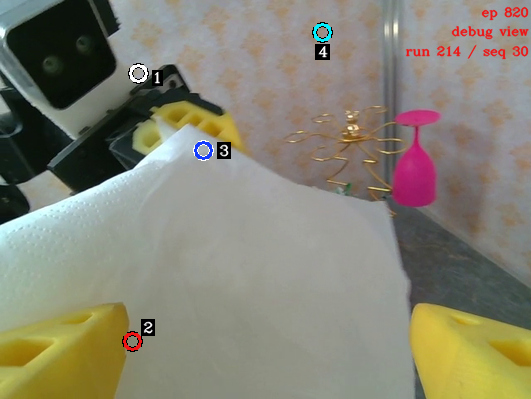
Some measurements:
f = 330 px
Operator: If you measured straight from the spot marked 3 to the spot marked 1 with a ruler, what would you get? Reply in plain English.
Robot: Close to 63.1cm.
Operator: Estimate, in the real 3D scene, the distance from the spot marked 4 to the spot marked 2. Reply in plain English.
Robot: approx 78.0cm
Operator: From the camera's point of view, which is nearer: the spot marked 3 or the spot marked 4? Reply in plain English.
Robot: The spot marked 3 is the nearer one.
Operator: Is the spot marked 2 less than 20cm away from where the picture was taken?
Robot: Yes
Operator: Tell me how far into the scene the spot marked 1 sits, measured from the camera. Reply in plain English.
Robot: Around 67.3cm.
